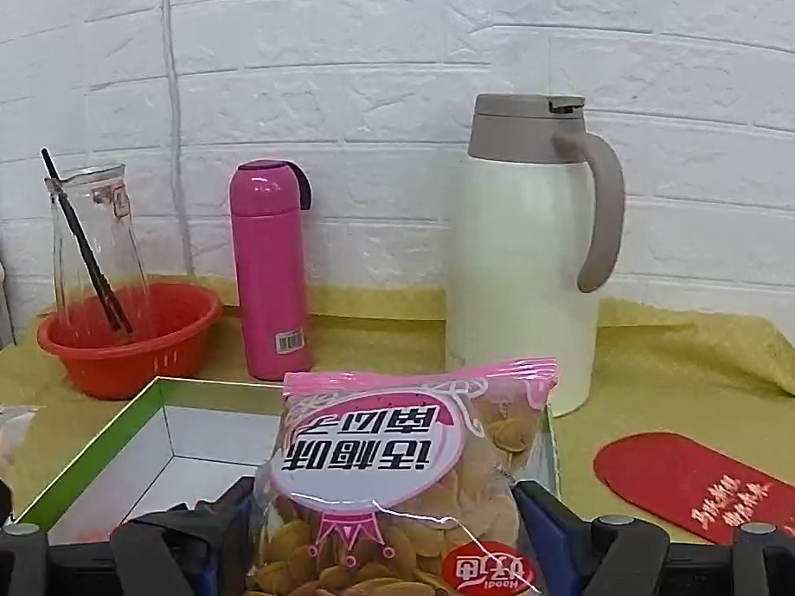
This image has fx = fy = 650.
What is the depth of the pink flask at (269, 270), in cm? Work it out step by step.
True size ≈ 6.2 cm
Edges: (236, 270), (304, 270)
Size in pixels = 304 - 236 = 68 px
Depth = focal length × true size / size in pixels = 650 × 6.2 / 68 = 59.3 cm
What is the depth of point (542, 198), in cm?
46.6
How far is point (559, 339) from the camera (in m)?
0.503
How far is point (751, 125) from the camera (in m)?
0.509
